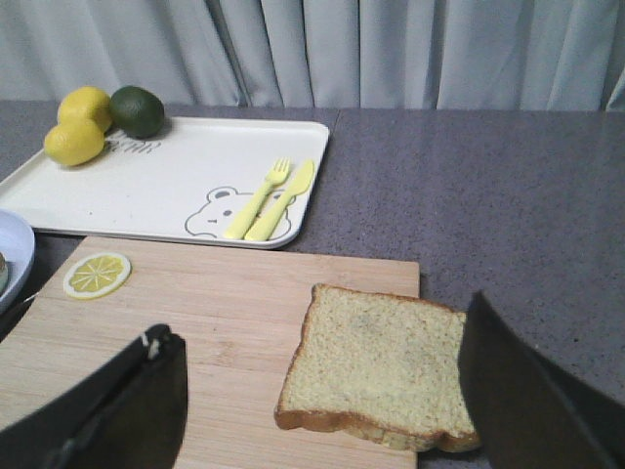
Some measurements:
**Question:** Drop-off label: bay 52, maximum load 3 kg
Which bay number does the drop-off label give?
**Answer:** Bay 52

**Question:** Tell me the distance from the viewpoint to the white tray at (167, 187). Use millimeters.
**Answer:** The estimated depth of the white tray at (167, 187) from the camera is 580 millimeters.

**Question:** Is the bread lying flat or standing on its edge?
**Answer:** The bread is lying flat.

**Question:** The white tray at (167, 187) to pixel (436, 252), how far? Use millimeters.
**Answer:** The estimated distance from pixel (436, 252) to the white tray at (167, 187) is 323 millimeters.

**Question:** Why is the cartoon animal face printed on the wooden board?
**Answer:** The cartoon animal face is actually on the white tray, not the wooden board.

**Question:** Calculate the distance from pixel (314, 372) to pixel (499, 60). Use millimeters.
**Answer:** The real-world distance between pixel (314, 372) and pixel (499, 60) is approximately 532 millimeters.

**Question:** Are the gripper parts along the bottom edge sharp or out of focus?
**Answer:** Out of focus

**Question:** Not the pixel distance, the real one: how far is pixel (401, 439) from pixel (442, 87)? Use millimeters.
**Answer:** The actual distance between pixel (401, 439) and pixel (442, 87) is close to 539 millimeters.

